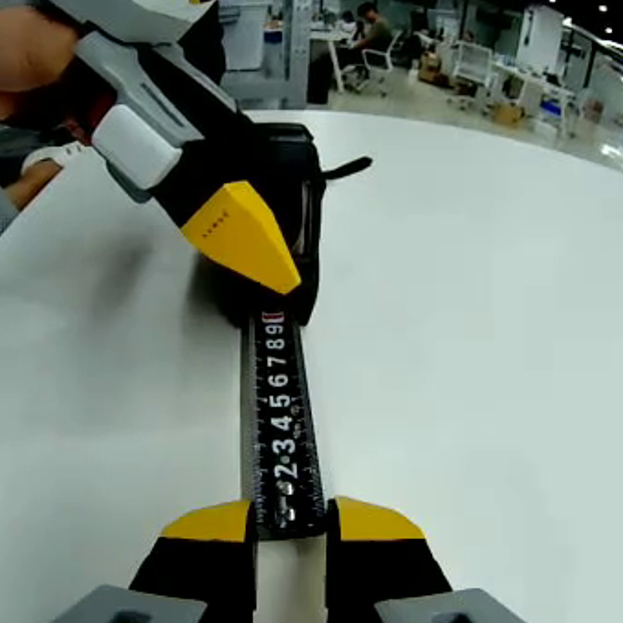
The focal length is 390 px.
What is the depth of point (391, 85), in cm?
394.5
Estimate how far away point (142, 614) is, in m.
0.05
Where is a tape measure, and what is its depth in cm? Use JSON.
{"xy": [286, 493], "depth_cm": 11.3}
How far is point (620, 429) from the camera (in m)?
0.15
